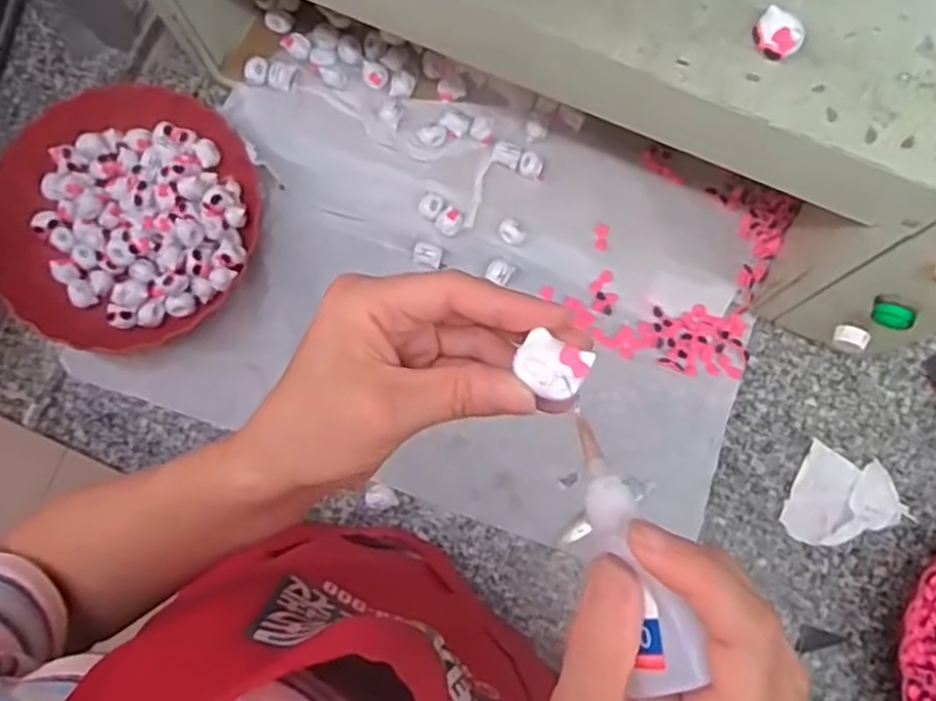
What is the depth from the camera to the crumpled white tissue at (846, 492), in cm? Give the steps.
Edge pixels: (794, 478), (914, 519)
Real size parallel to the image plane ≈ 10.9 cm
Size in the image = √((914 - 794)² + (519 - 478)²) = 127 px
Focal length ≈ 750 px
Depth = focal length · real size / size in the image = 750 · 10.9 / 127 = 64.4 cm
